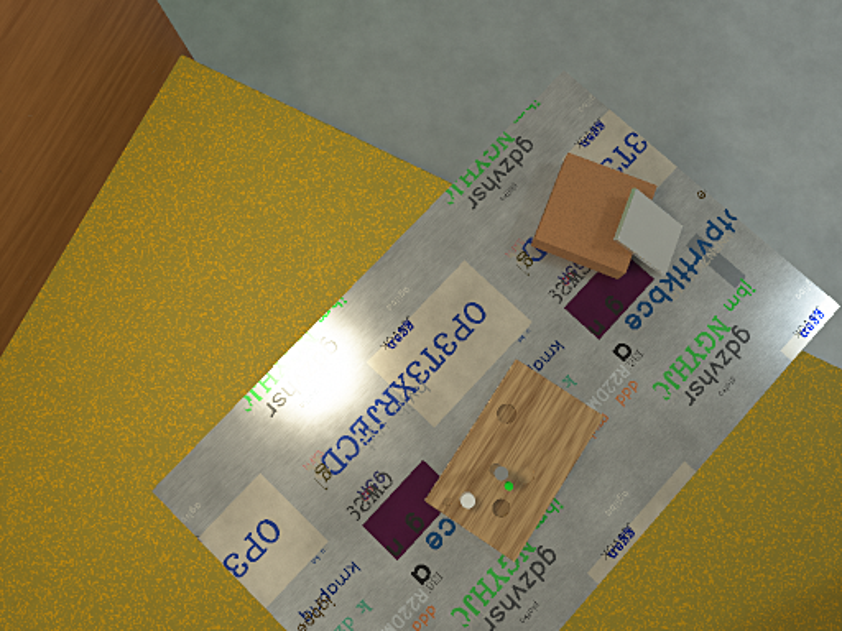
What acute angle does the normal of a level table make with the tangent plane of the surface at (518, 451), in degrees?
90
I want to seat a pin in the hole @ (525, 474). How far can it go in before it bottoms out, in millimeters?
3
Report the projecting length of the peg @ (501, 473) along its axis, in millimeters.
49
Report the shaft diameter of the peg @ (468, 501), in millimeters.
14
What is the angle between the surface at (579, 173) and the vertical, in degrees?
90
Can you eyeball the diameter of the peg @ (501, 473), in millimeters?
13
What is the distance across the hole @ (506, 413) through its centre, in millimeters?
20
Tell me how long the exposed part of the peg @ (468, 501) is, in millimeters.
17
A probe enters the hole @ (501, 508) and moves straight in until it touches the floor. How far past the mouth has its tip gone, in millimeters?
10
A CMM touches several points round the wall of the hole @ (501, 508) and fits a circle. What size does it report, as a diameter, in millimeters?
18
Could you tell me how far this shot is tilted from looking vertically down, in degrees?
9
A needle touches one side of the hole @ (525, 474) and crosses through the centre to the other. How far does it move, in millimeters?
18
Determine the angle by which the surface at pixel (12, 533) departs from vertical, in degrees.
90
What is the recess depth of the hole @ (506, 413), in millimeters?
8
